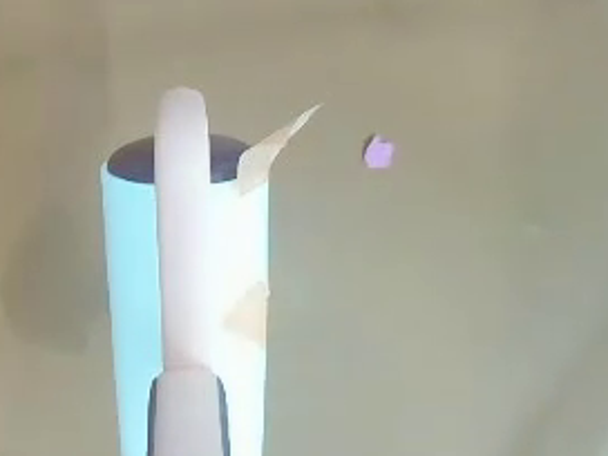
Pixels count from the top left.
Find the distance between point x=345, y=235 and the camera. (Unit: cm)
38.3 cm.
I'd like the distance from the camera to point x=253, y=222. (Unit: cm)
About 19.0 cm.
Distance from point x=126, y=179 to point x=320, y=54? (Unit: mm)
I get 185 mm.
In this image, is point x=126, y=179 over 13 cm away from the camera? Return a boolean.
True
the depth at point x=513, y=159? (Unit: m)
0.483 m or so.
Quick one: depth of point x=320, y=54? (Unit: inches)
It's about 13.5 in away.
